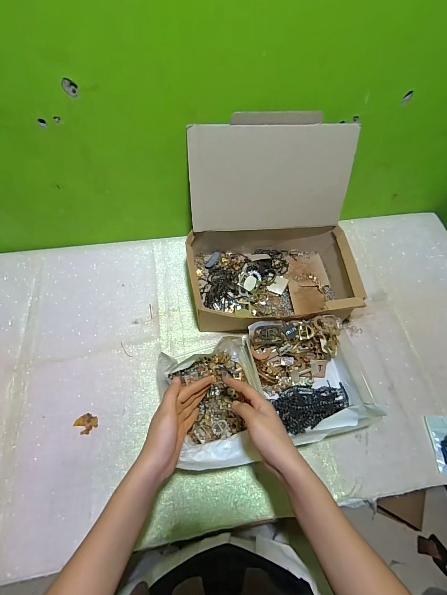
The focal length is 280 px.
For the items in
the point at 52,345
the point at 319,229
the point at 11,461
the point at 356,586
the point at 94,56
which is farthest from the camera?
the point at 319,229

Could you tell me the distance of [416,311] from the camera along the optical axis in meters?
0.62

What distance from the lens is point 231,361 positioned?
52.4 cm

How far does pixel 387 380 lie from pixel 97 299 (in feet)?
2.06

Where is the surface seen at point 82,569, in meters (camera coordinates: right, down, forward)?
(-0.138, 0.268, 0.273)

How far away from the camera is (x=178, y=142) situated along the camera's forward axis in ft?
1.64

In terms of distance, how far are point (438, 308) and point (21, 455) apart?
2.887 ft

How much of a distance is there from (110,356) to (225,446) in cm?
28.6

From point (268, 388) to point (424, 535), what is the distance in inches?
40.22

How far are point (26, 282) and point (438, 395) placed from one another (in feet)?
2.93

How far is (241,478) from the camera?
475mm

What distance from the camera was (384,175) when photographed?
640 millimetres

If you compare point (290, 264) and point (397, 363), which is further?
point (290, 264)

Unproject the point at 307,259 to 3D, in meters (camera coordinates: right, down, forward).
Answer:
(0.206, -0.094, 0.684)

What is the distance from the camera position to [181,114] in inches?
18.42

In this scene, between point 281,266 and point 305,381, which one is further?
point 281,266

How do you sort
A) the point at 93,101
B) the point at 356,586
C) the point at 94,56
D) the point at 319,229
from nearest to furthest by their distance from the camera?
the point at 356,586 → the point at 94,56 → the point at 93,101 → the point at 319,229

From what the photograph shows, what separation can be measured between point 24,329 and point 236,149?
55.6 centimetres

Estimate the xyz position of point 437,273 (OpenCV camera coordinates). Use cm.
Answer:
(51.7, -5.8, 67.1)

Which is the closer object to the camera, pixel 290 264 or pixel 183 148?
pixel 183 148

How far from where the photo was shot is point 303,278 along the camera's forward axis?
0.65 meters

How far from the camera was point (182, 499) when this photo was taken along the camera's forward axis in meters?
0.46

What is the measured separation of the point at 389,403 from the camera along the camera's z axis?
0.54 meters
